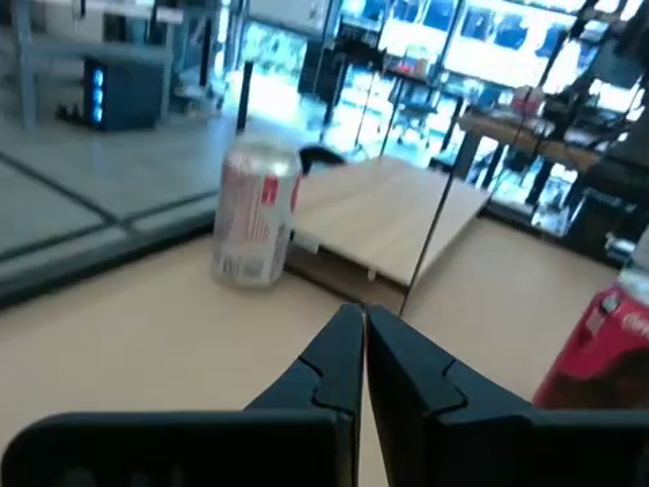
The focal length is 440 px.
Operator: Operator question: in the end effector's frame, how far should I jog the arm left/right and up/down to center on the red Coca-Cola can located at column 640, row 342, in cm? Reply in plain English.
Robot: To line the gripper up with the red Coca-Cola can located at column 640, row 342 in its own frame, it should move 17.9 centimetres right and 8.5 centimetres down.
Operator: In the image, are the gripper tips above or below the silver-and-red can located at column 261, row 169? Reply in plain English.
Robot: The gripper tips appear below the silver-and-red can located at column 261, row 169 in the image.
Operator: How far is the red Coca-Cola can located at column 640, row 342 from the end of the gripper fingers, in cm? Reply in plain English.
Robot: The distance from the fingertips to the red Coca-Cola can located at column 640, row 342 is 23.6 centimetres.
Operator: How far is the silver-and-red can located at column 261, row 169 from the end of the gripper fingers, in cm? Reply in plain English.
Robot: The distance from the fingertips to the silver-and-red can located at column 261, row 169 is 25.6 centimetres.
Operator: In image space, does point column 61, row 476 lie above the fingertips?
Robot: No.
